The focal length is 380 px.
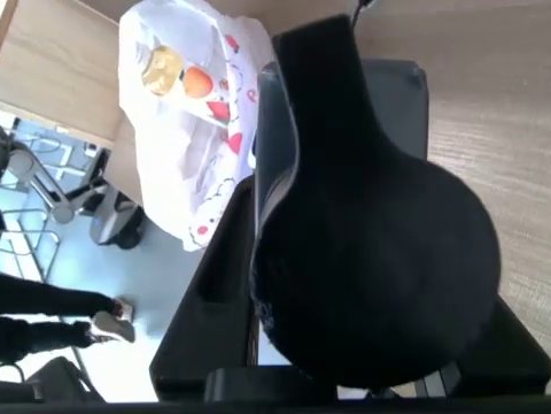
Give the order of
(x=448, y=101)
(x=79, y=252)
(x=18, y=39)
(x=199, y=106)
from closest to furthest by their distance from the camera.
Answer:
(x=448, y=101) < (x=199, y=106) < (x=18, y=39) < (x=79, y=252)

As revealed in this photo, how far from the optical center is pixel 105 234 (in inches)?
80.46

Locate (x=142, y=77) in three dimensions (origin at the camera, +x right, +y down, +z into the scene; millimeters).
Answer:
(-163, -160, 469)

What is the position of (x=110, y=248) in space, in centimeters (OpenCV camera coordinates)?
(-104.2, 26.6, 241.6)

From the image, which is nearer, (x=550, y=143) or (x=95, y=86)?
(x=550, y=143)

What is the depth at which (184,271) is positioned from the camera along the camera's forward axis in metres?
1.839

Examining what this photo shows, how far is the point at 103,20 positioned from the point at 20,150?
1280 millimetres

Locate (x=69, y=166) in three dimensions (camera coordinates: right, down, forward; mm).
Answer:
(-1607, -319, 2982)

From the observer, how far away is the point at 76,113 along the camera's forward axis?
84.3 cm

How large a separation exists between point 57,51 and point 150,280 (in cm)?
144.5

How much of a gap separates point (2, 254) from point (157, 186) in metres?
3.524

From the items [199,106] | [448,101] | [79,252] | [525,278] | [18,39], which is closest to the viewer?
[525,278]

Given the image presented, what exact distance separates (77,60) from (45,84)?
8.2 cm

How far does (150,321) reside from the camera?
6.283ft

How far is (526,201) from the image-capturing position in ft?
0.936

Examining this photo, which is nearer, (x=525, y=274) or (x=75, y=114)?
(x=525, y=274)

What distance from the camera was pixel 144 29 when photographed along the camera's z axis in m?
0.509

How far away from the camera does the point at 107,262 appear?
2405mm

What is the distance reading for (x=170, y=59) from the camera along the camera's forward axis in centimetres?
46.5

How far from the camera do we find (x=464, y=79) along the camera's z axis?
343 millimetres

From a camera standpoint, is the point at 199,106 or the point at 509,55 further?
the point at 199,106

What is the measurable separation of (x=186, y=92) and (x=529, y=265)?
41.7cm

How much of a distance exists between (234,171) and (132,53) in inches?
8.83
